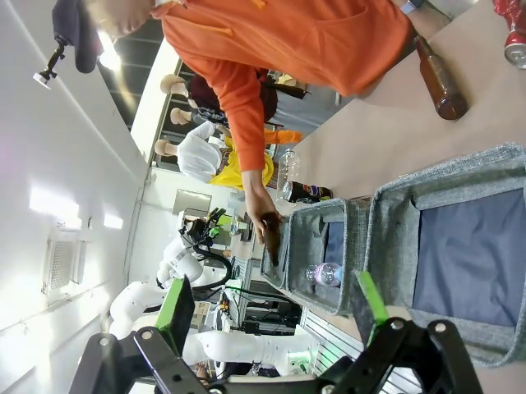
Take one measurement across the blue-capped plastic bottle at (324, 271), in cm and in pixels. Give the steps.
Real span ≈ 5.3 cm
Edges: (324, 263), (324, 286)
Apparent span = 286 - 263 = 23 px
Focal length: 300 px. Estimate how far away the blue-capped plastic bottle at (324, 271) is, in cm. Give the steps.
Depth = focal length · real span / apparent span = 300 · 5.3 / 23 = 69.1 cm
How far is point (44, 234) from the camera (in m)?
2.185
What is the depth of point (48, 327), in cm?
217.4
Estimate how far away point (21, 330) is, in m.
1.701
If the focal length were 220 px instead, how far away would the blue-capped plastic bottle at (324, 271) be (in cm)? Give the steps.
Depth = focal length · real span / apparent span = 220 · 5.3 / 23 = 50.7 cm
